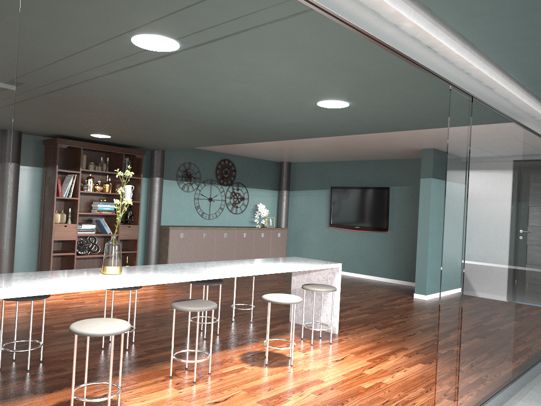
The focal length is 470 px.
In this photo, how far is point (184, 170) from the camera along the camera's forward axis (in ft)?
27.3

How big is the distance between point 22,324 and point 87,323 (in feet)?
7.34

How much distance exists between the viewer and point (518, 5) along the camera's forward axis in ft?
5.89

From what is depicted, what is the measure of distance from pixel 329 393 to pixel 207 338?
148cm

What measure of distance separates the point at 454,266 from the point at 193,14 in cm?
180

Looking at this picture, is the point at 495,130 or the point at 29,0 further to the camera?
the point at 495,130

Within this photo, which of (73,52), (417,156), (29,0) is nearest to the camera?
(29,0)

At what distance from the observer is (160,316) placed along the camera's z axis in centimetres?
495

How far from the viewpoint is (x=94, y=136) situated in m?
6.09

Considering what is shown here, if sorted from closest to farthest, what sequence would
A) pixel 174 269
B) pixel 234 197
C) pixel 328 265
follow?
pixel 174 269, pixel 328 265, pixel 234 197

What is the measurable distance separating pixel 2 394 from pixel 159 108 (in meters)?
2.45

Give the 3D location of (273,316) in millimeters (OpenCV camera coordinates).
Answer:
(39, 1273, 5262)

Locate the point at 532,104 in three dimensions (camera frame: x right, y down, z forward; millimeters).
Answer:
(1734, -649, 3103)

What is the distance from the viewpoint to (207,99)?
12.0 feet

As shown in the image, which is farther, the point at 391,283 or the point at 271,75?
the point at 391,283

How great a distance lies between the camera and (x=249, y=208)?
9.52 meters

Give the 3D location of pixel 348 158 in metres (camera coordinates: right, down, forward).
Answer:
(1.46, -0.83, 8.73)

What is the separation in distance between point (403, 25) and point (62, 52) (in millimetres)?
1913

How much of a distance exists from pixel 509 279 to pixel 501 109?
1144mm

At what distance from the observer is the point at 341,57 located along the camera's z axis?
2.52 m

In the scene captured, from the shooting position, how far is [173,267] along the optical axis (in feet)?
12.1

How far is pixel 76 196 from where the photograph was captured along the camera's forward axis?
646 cm

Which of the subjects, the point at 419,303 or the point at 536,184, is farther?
the point at 419,303
